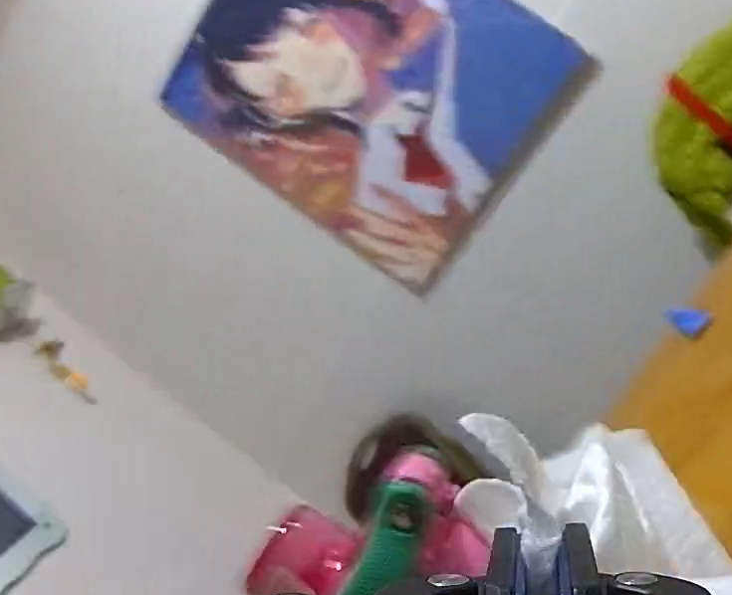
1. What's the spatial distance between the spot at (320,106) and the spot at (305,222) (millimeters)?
About 276 mm apart.
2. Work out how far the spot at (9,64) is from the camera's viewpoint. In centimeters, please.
176.6 cm from the camera.
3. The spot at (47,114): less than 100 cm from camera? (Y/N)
N.
